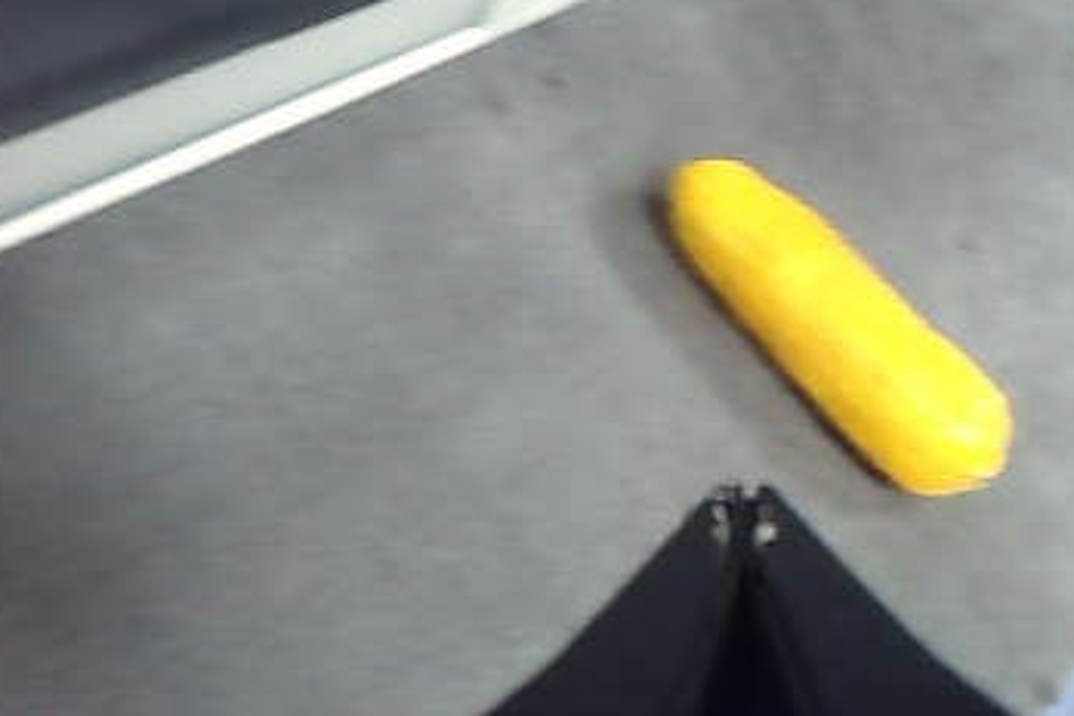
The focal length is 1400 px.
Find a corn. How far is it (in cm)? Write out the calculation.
Location: (840, 319)
Endpoints: (675, 167), (989, 481)
Size in the image = √((989 - 675)² + (481 - 167)²) = 444 px
Actual size ≈ 13.9 cm
Depth = focal length · actual size / size in the image = 1400 · 13.9 / 444 = 43.8 cm
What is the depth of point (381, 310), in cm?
39.8
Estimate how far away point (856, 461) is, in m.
0.449
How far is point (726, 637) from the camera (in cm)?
10.4
